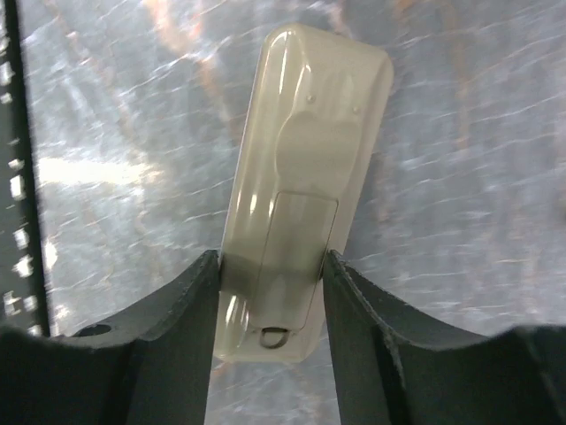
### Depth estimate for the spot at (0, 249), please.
Close to 14.9 cm.

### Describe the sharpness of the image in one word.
Blurry

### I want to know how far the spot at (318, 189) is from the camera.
The spot at (318, 189) sits about 13.5 cm away.

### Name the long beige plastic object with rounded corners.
A remote control, seemingly face down.

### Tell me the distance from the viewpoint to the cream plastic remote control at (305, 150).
Depth: 12.9 cm.

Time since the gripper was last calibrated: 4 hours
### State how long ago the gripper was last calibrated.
4 hours ago

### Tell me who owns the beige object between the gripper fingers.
Can't tell from the photo.

